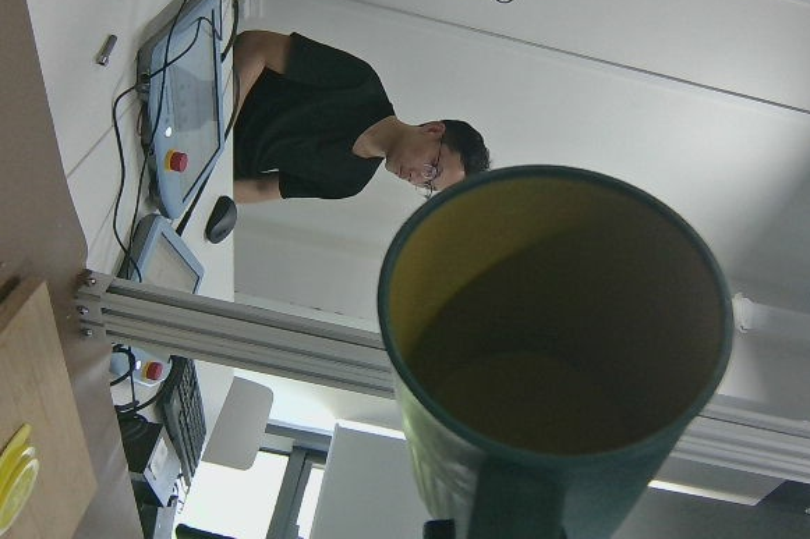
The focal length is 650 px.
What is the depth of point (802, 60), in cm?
246.5
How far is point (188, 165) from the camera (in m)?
1.014
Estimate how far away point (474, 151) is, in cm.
174.8
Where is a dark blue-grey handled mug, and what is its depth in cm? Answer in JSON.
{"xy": [555, 308], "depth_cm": 18.8}
